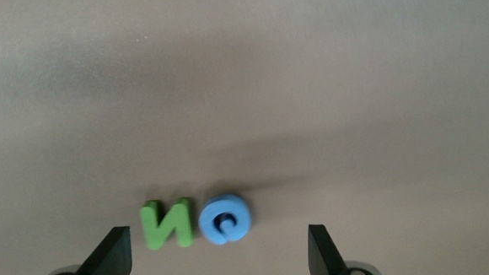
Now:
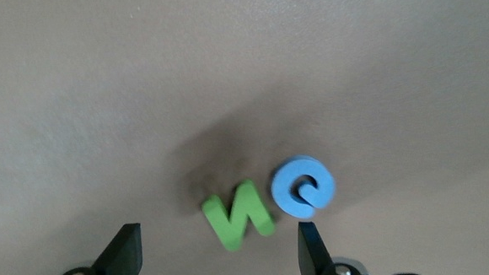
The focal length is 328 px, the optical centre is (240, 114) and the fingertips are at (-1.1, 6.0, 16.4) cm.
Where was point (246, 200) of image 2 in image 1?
[177, 216]
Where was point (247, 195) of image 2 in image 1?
[179, 212]
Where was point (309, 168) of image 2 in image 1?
[234, 209]
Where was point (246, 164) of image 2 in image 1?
[188, 186]
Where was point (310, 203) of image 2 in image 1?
[226, 235]
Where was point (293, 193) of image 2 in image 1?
[215, 224]
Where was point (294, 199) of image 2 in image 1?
[214, 229]
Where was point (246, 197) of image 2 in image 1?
[177, 214]
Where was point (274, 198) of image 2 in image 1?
[199, 222]
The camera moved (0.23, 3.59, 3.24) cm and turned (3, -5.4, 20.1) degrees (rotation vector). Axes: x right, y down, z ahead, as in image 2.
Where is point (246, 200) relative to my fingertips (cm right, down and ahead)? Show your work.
In image 1: (177, 216)
Lens distortion: small
Corrected for the turn = (177, 216) rotated by (-3, 5.4, -20.1) degrees = (249, 244)
Parallax in y = 244 − 200 = 44 px
Pixels from centre = 244 − 114 = 130 px
Depth = (focal length × move down − pixels from centre × move ahead) ÷ parallax = (328 × 3.59 − 130 × 3.24) ÷ 44 = (1177.52 − 421.2) ÷ 44 = 756.32 ÷ 44 = 17.2 cm
Right of the camera = (x − centre x) × depth ÷ focal length = (246 − 240) × 17.2 ÷ 328 = 0.3 cm
Down from the camera = (y − centre y) × depth ÷ focal length = (200 − 114) × 17.2 ÷ 328 = 4.5 cm
Offset = (right, down, depth) − fingertips = (0.3, 4.5, 17.2) − (-1.1, 6.0, 16.4) = (1.4, -1.5, 0.8) cm
If I closed now, would that point be between the fingertips? maybe
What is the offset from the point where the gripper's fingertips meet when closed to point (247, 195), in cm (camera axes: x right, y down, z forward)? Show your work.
In image 1: (179, 212)
Lens distortion: small
Corrected for the turn = (179, 212) rotated by (-3, 5.4, -20.1) degrees = (250, 240)
Parallax in y = 240 − 195 = 45 px
Pixels from centre = 240 − 114 = 126 px
Depth = (focal length × move down − pixels from centre × move ahead) ÷ parallax = (328 × 3.59 − 126 × 3.24) ÷ 45 = (1177.52 − 408.24) ÷ 45 = 769.28 ÷ 45 = 17.1 cm
Right of the camera = (x − centre x) × depth ÷ focal length = (247 − 240) × 17.1 ÷ 328 = 0.4 cm
Down from the camera = (y − centre y) × depth ÷ focal length = (195 − 114) × 17.1 ÷ 328 = 4.2 cm
Offset = (right, down, depth) − fingertips = (0.4, 4.2, 17.1) − (-1.1, 6.0, 16.4) = (1.5, -1.8, 0.7) cm
If I closed now, would that point be between the fingertips? maybe
